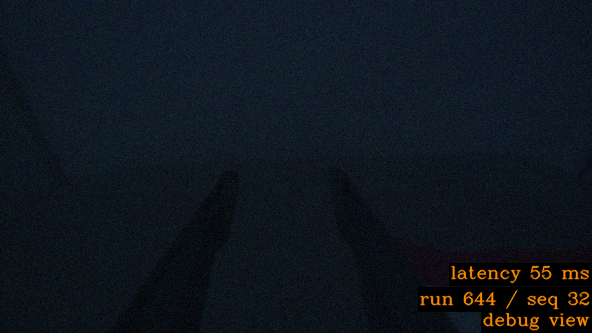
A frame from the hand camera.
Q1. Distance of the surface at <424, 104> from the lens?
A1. about 0.648 metres

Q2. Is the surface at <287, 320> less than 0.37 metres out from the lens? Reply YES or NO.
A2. YES

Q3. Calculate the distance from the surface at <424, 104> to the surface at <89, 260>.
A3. about 0.780 metres

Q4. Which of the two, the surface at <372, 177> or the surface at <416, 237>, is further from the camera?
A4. the surface at <372, 177>

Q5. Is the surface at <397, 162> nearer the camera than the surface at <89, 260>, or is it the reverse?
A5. the surface at <89, 260>

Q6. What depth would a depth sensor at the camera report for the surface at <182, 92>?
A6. about 0.556 metres

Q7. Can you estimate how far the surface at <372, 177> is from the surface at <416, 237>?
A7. about 0.146 metres

